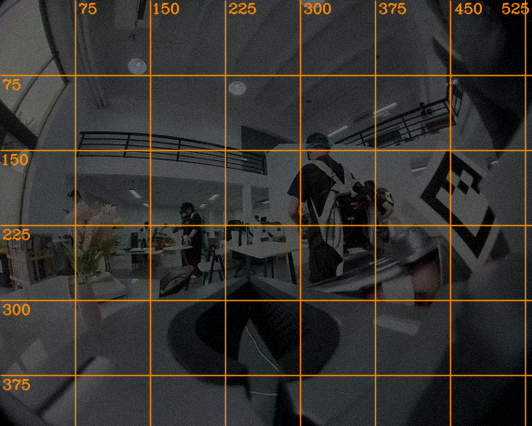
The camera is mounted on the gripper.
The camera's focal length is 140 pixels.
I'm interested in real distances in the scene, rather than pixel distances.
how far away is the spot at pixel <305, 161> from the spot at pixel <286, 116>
3.86 meters

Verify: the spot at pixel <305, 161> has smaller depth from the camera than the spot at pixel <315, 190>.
No

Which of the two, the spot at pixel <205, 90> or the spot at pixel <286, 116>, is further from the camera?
The spot at pixel <286, 116>

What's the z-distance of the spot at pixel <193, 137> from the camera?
3.68 meters

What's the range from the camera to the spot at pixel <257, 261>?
3.42 meters

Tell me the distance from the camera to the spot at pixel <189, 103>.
3.50 meters

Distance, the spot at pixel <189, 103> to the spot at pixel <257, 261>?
5.32 meters

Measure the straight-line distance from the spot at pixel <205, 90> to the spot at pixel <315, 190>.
5.75 meters

